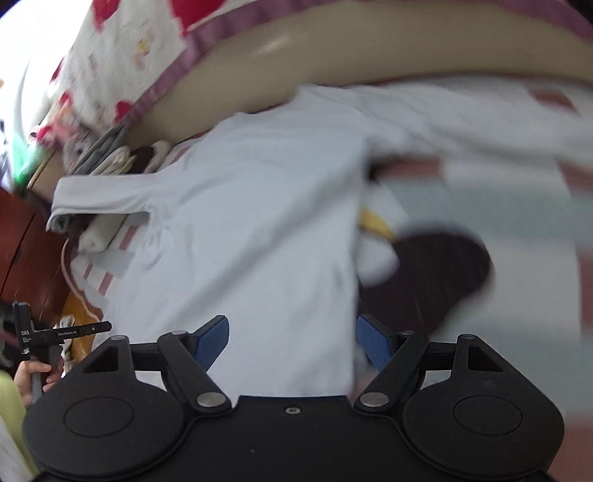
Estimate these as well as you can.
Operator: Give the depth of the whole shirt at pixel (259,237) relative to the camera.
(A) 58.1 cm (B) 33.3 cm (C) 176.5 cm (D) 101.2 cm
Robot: B
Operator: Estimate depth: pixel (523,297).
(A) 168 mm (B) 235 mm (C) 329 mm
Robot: A
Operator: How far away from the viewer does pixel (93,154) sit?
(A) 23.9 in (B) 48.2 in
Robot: A
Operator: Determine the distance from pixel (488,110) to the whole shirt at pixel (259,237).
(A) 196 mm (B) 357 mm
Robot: B
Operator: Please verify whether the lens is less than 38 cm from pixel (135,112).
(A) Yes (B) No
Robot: B
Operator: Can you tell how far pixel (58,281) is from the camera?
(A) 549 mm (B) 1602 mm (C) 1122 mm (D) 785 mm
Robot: D
